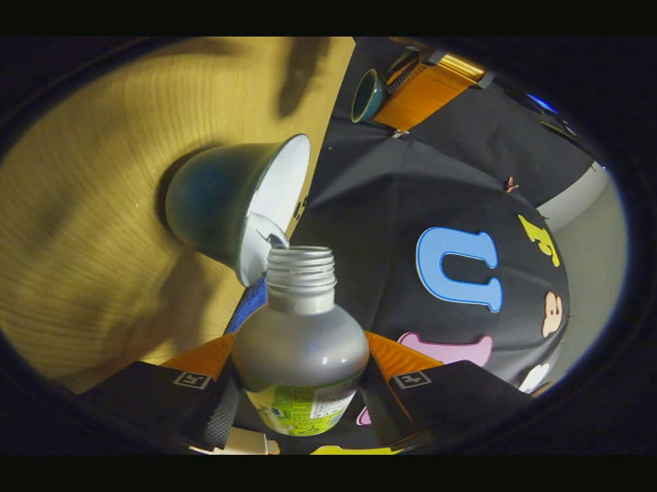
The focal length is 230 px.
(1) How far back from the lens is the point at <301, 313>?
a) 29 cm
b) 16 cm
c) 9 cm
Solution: c
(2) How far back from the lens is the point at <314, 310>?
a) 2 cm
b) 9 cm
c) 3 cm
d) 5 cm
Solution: b
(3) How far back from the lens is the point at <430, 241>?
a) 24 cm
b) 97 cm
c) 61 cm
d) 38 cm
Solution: c
